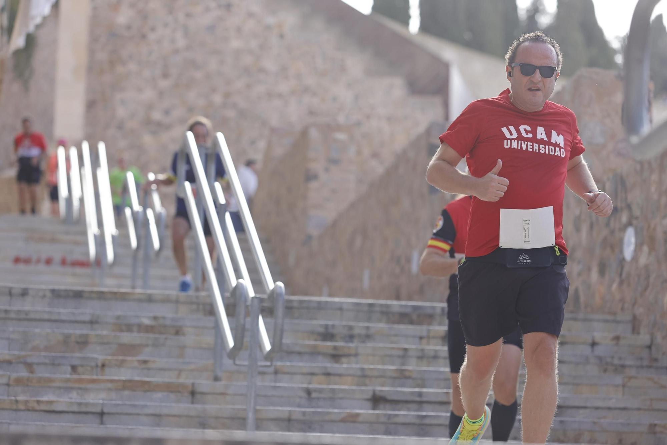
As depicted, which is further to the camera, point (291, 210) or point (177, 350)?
point (291, 210)

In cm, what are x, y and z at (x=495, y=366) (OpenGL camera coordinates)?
(49, -44, -659)

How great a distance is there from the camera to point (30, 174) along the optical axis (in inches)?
966

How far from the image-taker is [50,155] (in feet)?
104

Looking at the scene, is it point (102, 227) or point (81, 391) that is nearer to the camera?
point (81, 391)

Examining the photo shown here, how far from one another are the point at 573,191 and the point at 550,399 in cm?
108

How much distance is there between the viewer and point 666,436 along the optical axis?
8.97 meters

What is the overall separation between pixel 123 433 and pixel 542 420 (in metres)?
2.59

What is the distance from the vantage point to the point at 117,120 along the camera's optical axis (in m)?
40.0

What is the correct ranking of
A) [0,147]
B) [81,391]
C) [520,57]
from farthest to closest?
[0,147] > [81,391] > [520,57]

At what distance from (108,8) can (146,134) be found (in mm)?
2528

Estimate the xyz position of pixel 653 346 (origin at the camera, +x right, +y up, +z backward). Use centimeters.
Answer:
(165, -64, -1110)

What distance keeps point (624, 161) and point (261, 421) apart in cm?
574

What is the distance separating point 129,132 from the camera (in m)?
39.8

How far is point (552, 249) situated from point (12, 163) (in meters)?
20.1

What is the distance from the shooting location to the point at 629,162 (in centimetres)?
1225

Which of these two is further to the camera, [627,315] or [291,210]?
[291,210]

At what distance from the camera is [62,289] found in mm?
11672

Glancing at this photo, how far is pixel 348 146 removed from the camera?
23.5 m

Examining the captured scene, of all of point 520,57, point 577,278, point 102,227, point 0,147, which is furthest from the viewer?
point 0,147

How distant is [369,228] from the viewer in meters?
19.5

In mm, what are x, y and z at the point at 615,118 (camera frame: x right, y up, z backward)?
(1841, 678, -14078)

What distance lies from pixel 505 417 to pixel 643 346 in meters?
3.39
